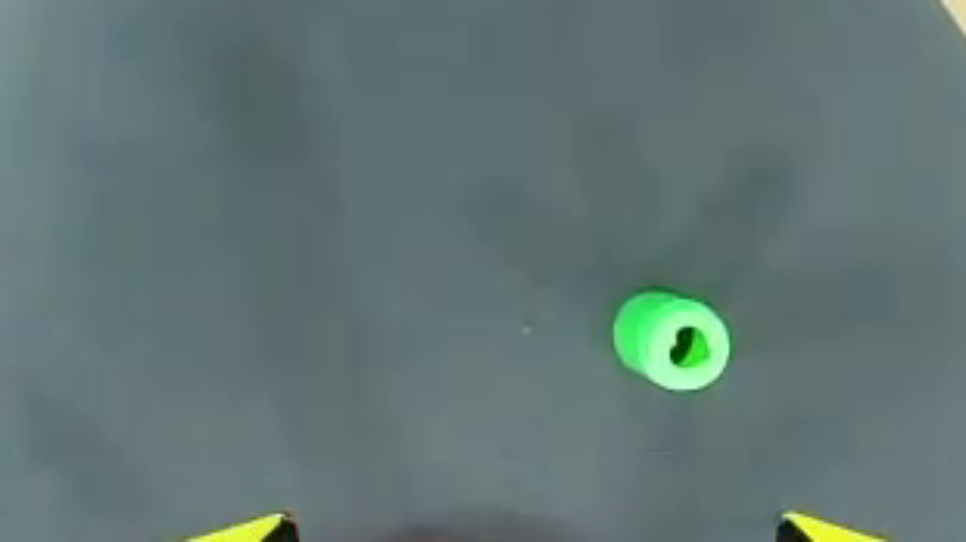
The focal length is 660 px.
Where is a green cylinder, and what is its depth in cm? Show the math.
Position in the image: (671, 334)
Edges: (655, 381), (688, 297)
Size in pixels = sqrt((688 - 655)^2 + (381 - 297)^2) = 90 px
Physical size: about 2.3 cm
Distance from the camera = focal length * physical size / size in pixels = 660 * 2.3 / 90 = 16.9 cm
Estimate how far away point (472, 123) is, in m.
0.217
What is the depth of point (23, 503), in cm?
21.6
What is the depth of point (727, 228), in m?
0.218
